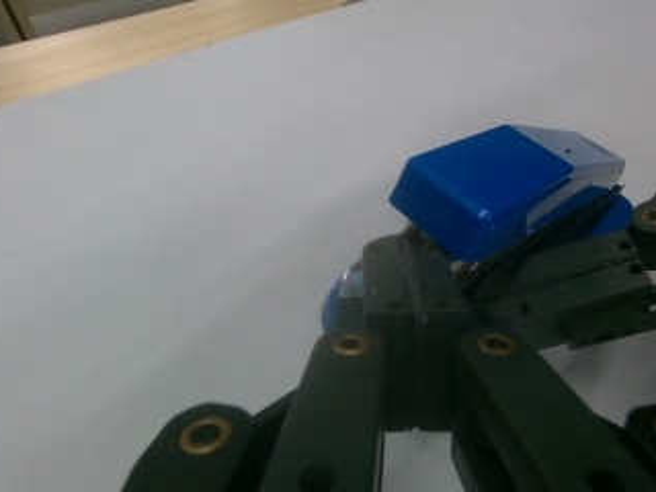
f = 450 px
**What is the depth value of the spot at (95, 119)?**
Depth: 20.8 cm.

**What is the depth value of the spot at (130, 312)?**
Depth: 14.7 cm.

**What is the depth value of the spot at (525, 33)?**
Depth: 28.9 cm.

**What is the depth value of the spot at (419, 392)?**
Depth: 7.2 cm.

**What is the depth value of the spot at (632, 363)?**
Depth: 14.2 cm.

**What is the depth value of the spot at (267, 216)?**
Depth: 17.6 cm.

